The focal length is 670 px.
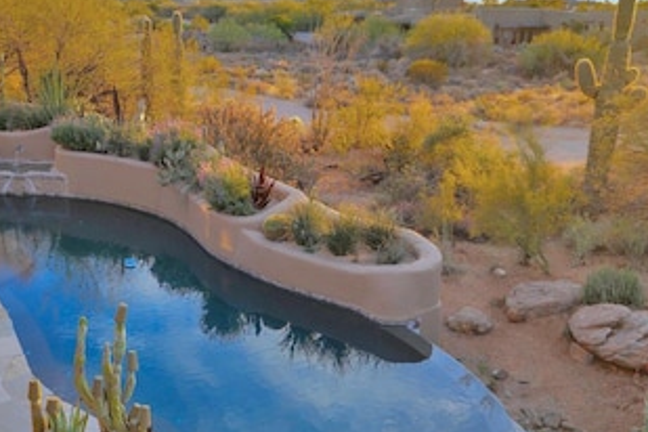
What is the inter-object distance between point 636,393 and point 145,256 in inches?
287

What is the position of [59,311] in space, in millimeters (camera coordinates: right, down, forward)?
(-3605, 1301, 8615)

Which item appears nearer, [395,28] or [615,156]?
[615,156]

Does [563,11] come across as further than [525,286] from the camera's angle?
Yes

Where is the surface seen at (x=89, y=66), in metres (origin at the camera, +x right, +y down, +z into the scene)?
(-7.54, -4.82, 20.55)

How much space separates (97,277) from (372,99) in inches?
433

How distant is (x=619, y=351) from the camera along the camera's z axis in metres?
8.62

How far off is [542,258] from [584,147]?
442 inches

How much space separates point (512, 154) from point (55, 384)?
1004 centimetres

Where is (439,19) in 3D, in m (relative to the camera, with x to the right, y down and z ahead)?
(5.94, -10.54, 37.76)

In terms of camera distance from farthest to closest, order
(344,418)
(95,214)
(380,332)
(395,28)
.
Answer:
(395,28) > (95,214) > (380,332) > (344,418)

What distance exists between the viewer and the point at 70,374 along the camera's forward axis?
7080 mm

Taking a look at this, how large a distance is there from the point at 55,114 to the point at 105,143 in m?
2.52

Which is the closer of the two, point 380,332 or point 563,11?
point 380,332

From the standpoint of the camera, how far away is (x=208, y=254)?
11302mm

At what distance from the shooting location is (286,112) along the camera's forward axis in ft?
82.3

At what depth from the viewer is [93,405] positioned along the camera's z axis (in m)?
4.42

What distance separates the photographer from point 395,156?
16.8 metres

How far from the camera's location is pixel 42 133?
48.4 feet

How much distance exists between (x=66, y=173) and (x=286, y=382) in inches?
340

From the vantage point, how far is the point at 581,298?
32.7 ft

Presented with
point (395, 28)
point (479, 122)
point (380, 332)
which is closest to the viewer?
point (380, 332)

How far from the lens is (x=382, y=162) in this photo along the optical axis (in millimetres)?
17501
